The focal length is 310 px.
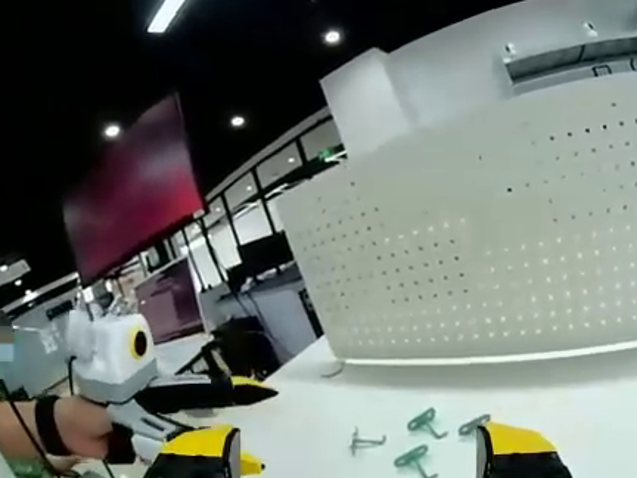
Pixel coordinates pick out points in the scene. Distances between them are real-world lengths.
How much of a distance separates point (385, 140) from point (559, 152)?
8.323 ft

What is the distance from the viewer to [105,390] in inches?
7.25

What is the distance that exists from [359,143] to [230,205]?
10.837 feet

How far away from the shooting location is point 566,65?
159.6 cm

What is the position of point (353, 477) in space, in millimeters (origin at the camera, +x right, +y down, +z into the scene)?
(33, 278, 287)

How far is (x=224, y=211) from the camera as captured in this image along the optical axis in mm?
5576

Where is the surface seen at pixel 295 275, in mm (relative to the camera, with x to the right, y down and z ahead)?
(-200, 311, 2699)

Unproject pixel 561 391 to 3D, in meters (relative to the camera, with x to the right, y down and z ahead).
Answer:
(0.301, 0.183, 0.266)

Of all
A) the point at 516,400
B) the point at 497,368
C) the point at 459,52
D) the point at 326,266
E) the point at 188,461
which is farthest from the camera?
the point at 459,52

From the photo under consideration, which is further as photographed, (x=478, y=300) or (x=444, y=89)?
(x=444, y=89)

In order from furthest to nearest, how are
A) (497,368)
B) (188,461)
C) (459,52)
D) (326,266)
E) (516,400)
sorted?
(459,52) > (326,266) > (497,368) > (516,400) > (188,461)

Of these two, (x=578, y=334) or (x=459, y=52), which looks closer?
(x=578, y=334)

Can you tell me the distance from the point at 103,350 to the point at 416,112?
3015 millimetres

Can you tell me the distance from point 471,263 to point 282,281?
2.33m

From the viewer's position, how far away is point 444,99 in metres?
2.50

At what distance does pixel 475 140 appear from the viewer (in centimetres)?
36.0

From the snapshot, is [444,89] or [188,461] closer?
[188,461]

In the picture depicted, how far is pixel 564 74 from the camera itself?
171.5 cm

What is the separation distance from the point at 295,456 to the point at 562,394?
1.232 feet

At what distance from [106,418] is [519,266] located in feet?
1.63

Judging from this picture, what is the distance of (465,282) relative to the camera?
0.42 m

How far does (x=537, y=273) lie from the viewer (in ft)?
1.12

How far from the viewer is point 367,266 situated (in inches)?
20.65
